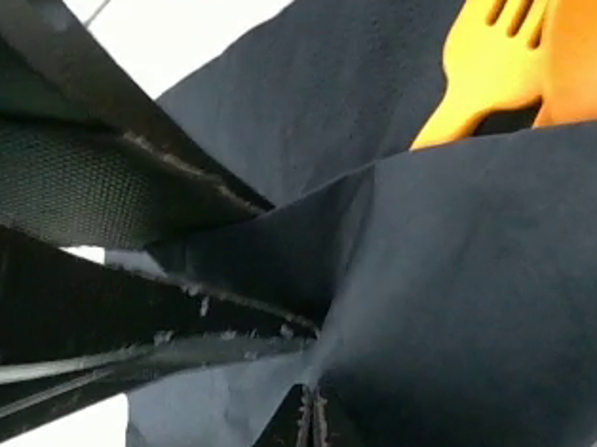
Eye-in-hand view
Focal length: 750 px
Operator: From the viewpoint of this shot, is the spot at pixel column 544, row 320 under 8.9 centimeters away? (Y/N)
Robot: N
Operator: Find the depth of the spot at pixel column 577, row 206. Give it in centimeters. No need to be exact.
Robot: About 12 centimeters.
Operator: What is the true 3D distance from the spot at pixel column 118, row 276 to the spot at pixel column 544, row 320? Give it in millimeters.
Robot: 70 millimeters or so.
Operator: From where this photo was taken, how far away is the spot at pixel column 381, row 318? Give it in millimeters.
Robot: 144 millimeters.
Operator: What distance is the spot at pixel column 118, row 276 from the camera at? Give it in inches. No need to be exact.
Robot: The depth is 4 inches.
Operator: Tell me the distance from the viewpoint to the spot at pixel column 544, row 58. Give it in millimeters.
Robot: The camera is 116 millimeters from the spot at pixel column 544, row 58.
